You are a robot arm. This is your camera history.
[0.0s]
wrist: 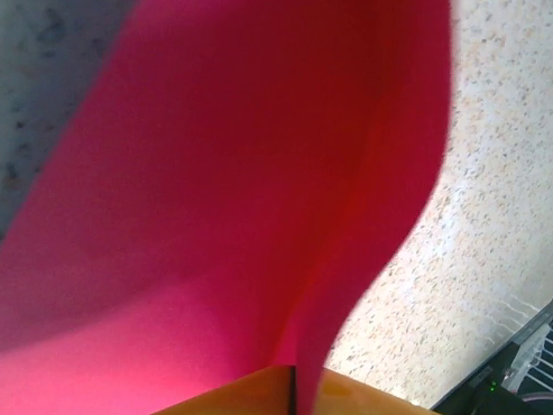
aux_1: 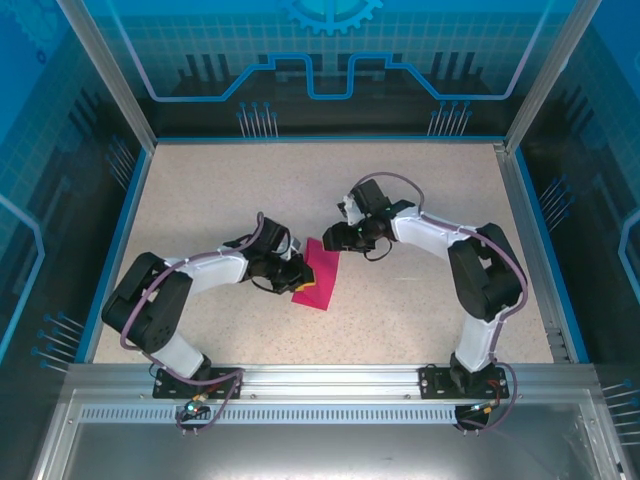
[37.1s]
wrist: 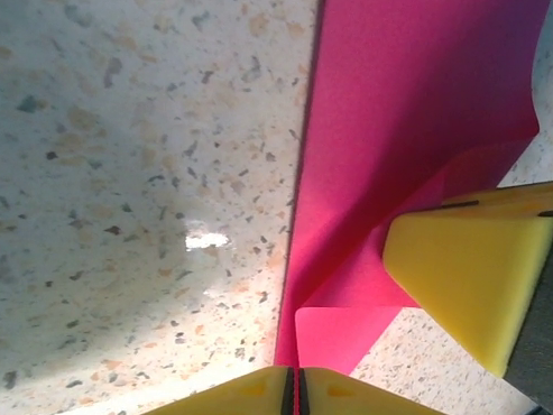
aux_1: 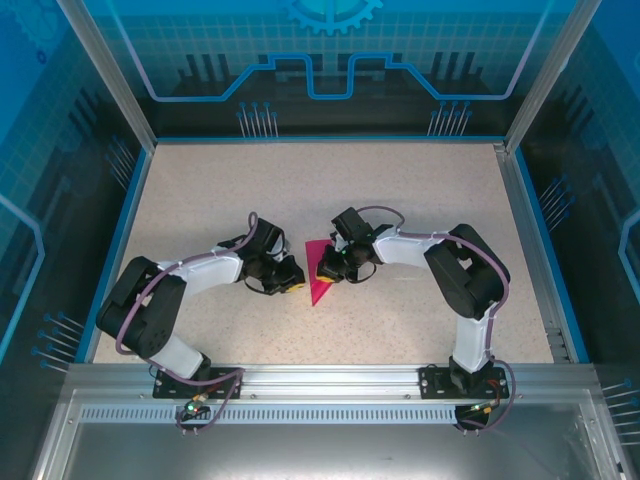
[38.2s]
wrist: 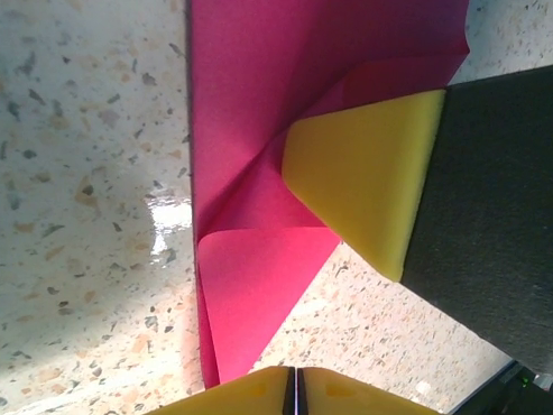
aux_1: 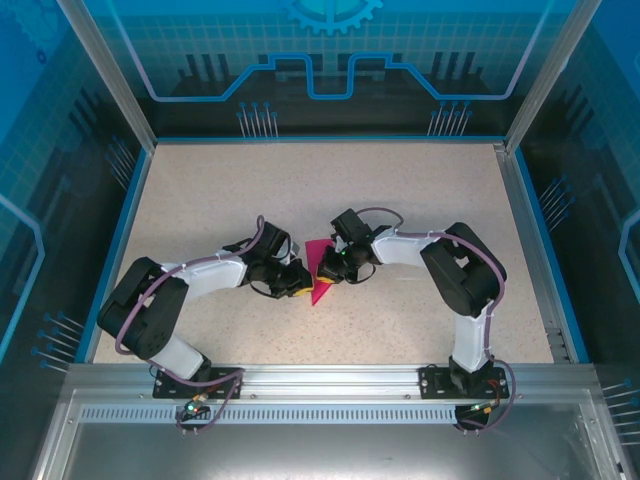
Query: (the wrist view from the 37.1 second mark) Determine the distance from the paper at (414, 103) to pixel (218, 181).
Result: The distance is about 5.9 cm.
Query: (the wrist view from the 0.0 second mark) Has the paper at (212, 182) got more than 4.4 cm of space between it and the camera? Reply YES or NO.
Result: YES
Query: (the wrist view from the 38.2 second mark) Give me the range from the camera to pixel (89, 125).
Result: 7.8 cm, roughly.
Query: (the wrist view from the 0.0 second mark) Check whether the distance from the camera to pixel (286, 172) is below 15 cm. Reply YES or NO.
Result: YES
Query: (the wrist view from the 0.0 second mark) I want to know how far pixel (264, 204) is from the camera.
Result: Pixel (264, 204) sits about 11.4 cm away.
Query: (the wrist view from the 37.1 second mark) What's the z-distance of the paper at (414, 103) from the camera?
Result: Somewhere near 11.8 cm.
